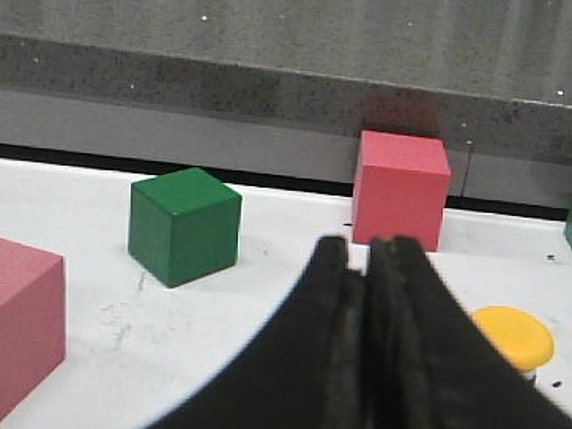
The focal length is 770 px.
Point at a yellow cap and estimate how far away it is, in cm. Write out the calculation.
Location: (517, 333)
Opposite edges: (489, 306), (545, 361)
Apparent size = √((545 − 489)² + (361 − 306)²) = 78 px
Physical size ≈ 3.4 cm
Depth = focal length × physical size ÷ apparent size = 770 × 3.4 ÷ 78 = 33.6 cm
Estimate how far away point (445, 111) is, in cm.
57.1
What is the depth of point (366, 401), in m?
0.098
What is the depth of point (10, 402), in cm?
34.8
